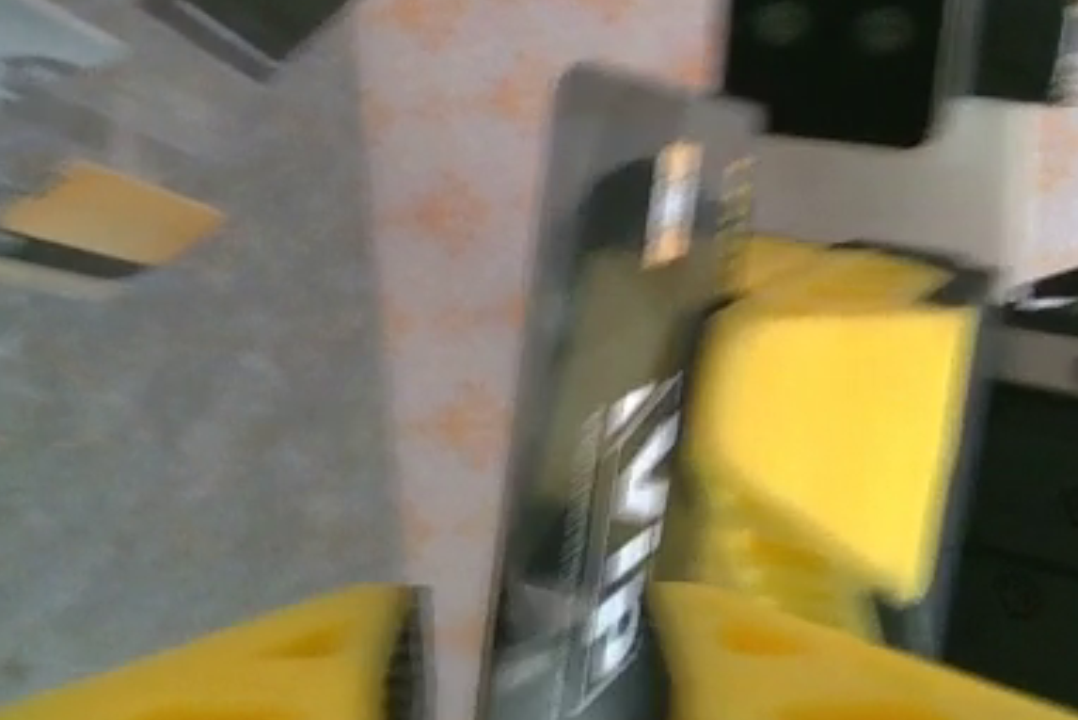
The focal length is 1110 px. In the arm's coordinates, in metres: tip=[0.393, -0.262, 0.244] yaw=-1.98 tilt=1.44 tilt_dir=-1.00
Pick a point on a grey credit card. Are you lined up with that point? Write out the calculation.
Grey credit card: at (647, 170)
Spot straight below the gripper: (525, 634)
Offset right in the image ≈ -0.017 m (as if seen from straight overhead; perspective puts the point's pixel right of the landing spot)
Offset up in the image ≈ 0.033 m
Image right, in the arm's axes = (cos(yaw), sin(yaw)) = (cos(-1.98), sin(-1.98)) = (-0.398, -0.917)
Image up, in the arm's axes = (-sin(yaw), cos(yaw)) = (0.917, -0.398)
Move = offset right × image right + offset up × image up = -0.017 × (-0.398, -0.917) + 0.033 × (0.917, -0.398) = (0.037, 0.002) m
Target = tip + move = (0.393, -0.262) + (0.037, 0.002) = (0.430, -0.260) m
Length of the move = √(0.037² + 0.002²) = 0.037 m
Lined up (within 0.02 m)? 0.037 ≥ 0.02, so no
